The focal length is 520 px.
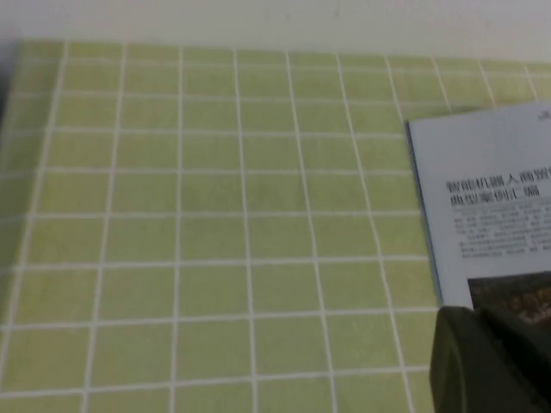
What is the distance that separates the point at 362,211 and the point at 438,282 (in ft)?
0.260

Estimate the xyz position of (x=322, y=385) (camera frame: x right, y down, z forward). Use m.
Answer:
(0.032, 0.111, 0.336)

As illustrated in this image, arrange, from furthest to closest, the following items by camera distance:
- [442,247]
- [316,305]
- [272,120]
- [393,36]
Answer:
[393,36] → [272,120] → [442,247] → [316,305]

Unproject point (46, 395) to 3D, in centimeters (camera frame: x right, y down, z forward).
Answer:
(-13.2, 10.6, 30.5)

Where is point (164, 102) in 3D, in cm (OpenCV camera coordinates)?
(-9.2, -9.5, 44.7)

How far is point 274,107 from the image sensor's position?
0.464 m

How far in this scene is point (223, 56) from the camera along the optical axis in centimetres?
49.0

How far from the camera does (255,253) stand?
0.379 m

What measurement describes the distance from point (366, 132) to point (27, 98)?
11.26 inches

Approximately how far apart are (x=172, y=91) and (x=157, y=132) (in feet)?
0.164

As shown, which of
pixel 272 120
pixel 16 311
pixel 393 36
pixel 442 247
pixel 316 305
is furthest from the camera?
pixel 393 36

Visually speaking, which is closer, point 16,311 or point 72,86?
point 16,311

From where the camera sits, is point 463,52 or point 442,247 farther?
point 463,52

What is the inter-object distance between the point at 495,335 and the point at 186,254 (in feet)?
0.962

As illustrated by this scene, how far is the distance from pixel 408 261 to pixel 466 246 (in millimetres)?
50

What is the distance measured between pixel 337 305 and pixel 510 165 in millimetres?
202

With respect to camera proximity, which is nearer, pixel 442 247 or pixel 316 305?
pixel 316 305

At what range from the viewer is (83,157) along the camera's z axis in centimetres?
40.1

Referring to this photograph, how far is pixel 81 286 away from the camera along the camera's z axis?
344 millimetres

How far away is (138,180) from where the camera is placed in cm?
39.8

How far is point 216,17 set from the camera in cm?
46.6

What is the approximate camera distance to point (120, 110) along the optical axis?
0.434m

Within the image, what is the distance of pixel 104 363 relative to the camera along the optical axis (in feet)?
1.051
